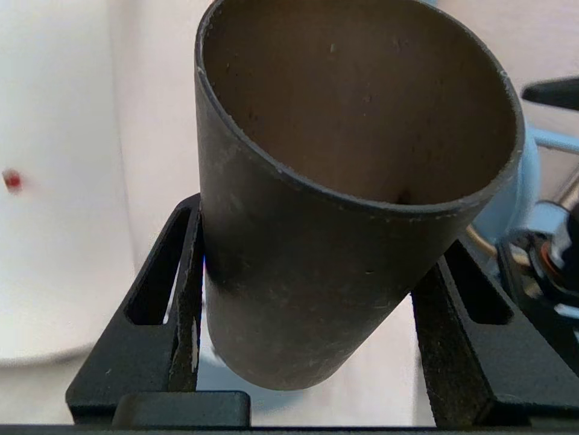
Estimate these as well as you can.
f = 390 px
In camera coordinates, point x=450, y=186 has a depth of 131 mm.
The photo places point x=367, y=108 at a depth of 161 mm.
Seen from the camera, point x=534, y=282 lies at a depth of 443 mm.
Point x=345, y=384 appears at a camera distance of 270 mm.
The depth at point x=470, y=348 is 105 mm.
